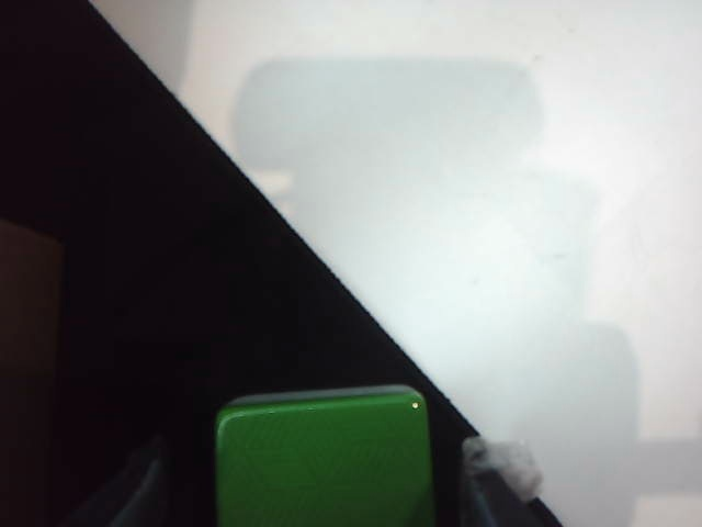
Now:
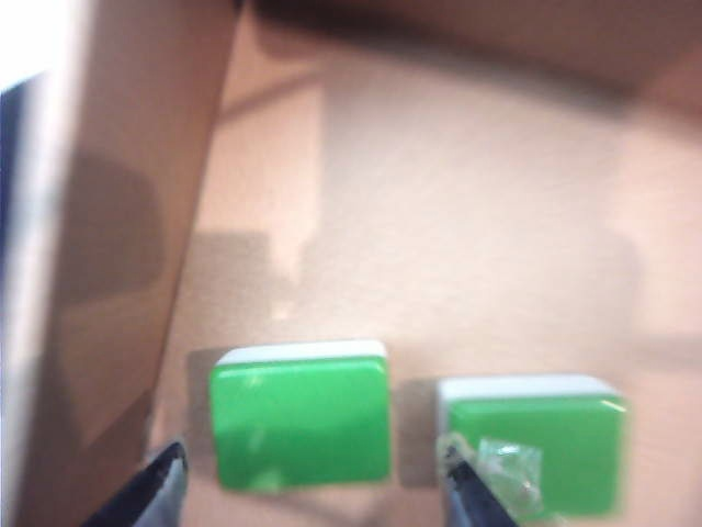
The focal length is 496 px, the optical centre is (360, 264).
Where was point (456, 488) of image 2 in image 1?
on the gripper
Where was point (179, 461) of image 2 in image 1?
on the gripper
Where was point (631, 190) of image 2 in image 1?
out of view
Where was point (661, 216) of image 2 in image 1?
out of view
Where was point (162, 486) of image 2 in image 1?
on the gripper
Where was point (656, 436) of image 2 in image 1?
out of view
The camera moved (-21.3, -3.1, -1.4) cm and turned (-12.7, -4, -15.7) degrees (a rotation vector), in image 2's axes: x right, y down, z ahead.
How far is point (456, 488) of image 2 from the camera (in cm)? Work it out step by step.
Same point in image 1: it moves with the camera, so can't triangulate
Depth ≈ 8.7 cm
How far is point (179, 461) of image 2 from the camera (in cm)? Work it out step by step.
Same point in image 1: it moves with the camera, so can't triangulate
Depth ≈ 9.2 cm
